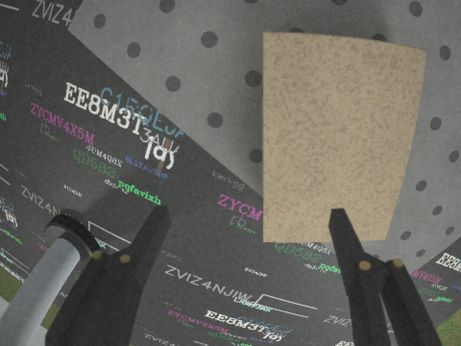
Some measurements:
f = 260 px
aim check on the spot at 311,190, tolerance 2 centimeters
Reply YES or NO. NO.
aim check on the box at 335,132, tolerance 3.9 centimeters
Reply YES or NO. NO.
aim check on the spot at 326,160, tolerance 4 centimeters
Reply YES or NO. NO.
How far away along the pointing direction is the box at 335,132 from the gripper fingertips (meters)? 0.048 meters.
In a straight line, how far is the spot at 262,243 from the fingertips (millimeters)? 156 millimeters.
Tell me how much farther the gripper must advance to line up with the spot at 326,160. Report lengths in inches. 1.9 inches.
